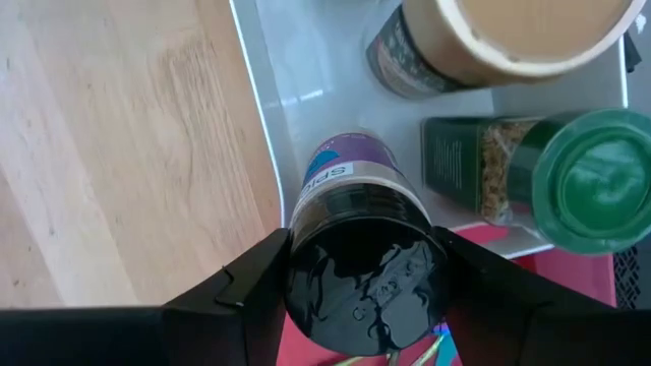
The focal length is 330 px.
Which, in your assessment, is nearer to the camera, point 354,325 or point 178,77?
point 354,325

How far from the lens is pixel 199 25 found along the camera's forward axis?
186 mm

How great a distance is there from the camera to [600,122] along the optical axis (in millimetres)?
94

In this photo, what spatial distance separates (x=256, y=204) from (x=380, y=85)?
0.104m

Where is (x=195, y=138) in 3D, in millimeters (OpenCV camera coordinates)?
(-79, -28, 197)

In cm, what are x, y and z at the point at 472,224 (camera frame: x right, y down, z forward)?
(6.8, 1.8, 15.2)

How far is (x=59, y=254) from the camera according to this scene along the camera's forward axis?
207 mm

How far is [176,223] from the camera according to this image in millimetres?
206

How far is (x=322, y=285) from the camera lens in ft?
0.278

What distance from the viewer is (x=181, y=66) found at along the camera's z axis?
0.190 metres

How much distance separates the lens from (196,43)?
0.188m

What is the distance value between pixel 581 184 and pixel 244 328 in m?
0.101

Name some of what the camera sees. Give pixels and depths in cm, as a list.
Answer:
- tan lid [509, 41]: 8.5 cm
- spice jar [350, 234]: 8.2 cm
- green lid [589, 183]: 9.7 cm

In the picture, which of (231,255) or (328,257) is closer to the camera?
(328,257)

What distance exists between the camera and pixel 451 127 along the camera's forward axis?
0.506ft

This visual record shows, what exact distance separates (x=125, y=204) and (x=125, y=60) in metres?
0.086

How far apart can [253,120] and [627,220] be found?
0.174 m

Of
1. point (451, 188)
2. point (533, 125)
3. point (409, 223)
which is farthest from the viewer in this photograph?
point (451, 188)
